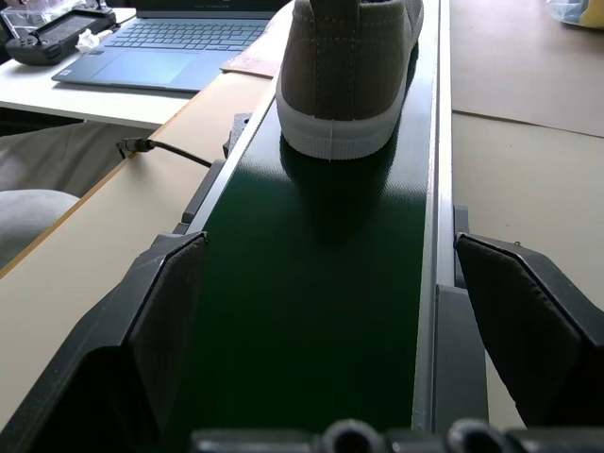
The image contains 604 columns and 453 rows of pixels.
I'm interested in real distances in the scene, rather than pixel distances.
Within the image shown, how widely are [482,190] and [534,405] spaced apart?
0.598 feet

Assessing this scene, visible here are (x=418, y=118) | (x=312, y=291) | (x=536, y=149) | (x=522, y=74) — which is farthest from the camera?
(x=522, y=74)

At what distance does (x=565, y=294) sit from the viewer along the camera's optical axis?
2.65 inches

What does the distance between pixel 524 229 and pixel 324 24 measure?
155mm

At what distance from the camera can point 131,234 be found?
0.23 meters

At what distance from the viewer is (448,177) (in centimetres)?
16.7

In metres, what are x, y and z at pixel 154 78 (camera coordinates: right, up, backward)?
(-0.206, 0.213, -0.518)

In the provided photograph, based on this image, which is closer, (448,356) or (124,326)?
(124,326)

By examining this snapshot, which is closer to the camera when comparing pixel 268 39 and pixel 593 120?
pixel 593 120

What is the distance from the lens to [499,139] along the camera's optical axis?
26.1 cm

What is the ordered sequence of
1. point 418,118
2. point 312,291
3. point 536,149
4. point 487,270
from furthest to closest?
1. point 536,149
2. point 418,118
3. point 312,291
4. point 487,270

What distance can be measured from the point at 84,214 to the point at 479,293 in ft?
0.81

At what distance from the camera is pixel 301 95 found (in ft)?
0.56

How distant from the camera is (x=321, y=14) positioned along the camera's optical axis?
0.477 ft

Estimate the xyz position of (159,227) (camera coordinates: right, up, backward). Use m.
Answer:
(-0.088, 0.001, -0.232)

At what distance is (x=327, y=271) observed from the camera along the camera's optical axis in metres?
0.14

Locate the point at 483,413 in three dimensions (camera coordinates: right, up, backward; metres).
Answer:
(0.045, -0.046, -0.091)

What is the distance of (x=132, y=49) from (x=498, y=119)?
56.5 centimetres

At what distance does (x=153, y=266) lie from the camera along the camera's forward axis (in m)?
0.07

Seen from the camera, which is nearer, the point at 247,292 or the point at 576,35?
the point at 247,292

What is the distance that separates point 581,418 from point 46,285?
0.24m

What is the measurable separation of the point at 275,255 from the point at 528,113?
0.803 ft

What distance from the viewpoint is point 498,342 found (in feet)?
0.27
